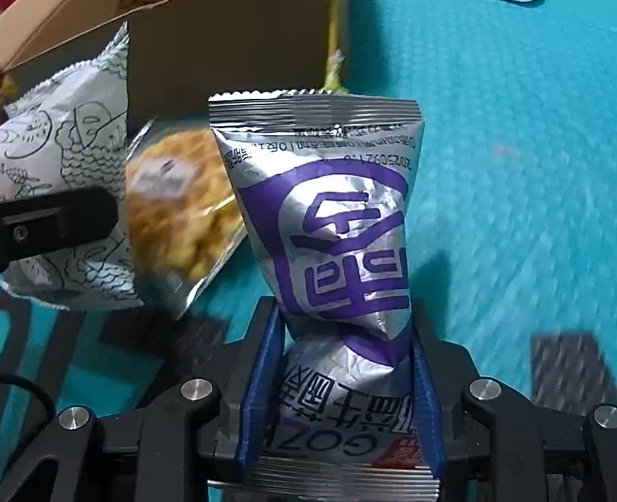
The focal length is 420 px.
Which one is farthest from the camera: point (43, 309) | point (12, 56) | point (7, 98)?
point (7, 98)

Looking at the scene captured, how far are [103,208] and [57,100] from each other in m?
0.043

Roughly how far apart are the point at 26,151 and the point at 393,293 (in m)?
0.128

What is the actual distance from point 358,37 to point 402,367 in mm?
229

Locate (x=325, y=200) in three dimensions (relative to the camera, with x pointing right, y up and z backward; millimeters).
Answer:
(4, 12, -99)

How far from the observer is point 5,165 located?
12.0 centimetres

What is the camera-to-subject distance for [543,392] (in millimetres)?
118

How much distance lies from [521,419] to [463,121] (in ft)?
0.515

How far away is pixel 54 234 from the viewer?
4.52 inches

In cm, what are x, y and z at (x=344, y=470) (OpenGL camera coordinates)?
(0.8, -5.8, -10.0)

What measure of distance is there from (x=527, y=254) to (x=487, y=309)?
2.8 centimetres

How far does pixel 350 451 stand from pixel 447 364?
3.4cm

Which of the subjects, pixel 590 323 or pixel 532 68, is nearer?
pixel 590 323

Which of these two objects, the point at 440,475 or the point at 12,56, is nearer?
the point at 440,475

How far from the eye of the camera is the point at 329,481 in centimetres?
9.9

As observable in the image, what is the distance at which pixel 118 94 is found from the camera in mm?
130

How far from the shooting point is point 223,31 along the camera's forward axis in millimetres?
197

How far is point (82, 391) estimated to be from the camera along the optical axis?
17.0 cm

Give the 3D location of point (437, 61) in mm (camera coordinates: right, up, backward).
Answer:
(74, 108, -216)

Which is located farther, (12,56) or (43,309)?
(12,56)

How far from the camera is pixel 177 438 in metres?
0.067

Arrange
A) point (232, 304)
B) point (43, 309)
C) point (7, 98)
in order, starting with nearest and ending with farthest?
point (232, 304), point (43, 309), point (7, 98)

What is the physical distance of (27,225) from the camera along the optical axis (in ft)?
0.347
